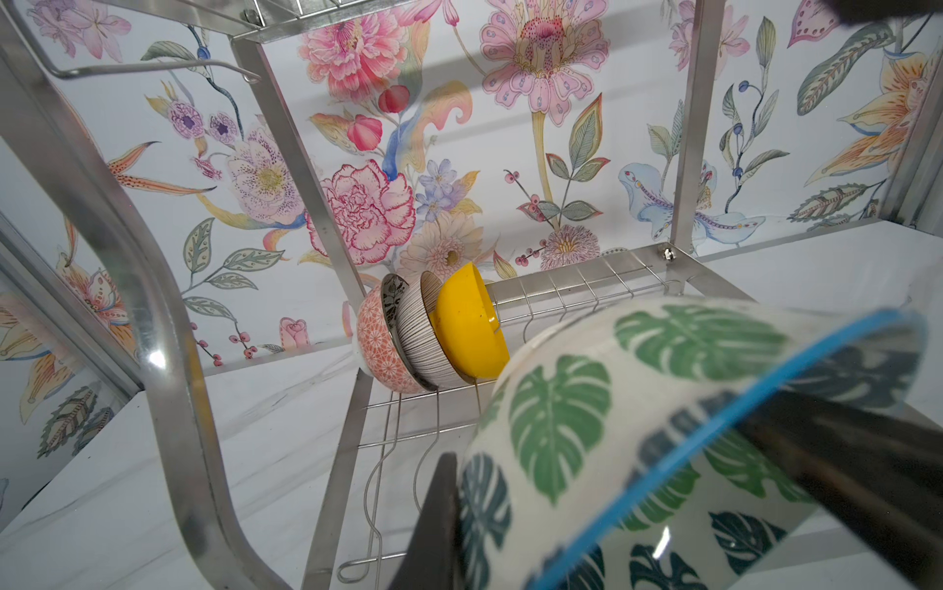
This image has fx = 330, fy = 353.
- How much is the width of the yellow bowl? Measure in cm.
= 5.3
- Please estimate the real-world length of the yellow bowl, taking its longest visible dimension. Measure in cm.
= 8.9
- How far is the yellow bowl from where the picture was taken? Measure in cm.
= 27.6
